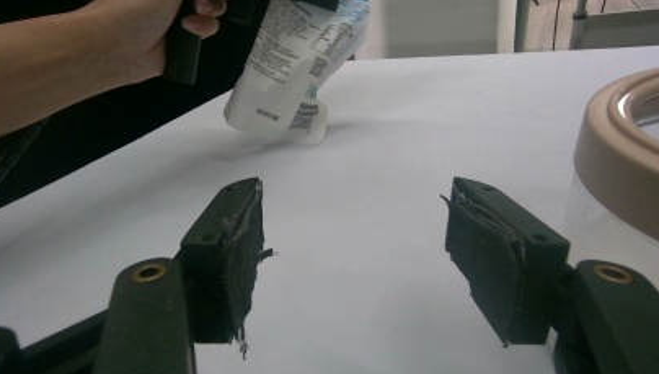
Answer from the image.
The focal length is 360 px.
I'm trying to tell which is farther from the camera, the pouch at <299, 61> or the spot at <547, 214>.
The pouch at <299, 61>.

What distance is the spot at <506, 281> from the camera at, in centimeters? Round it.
Approximately 7 centimeters.

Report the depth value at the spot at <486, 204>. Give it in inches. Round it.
Approximately 3 inches.

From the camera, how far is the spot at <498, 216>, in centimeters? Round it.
Approximately 8 centimeters.

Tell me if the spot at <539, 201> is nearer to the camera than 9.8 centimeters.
No.

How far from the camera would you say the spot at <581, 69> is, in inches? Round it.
Approximately 14 inches.

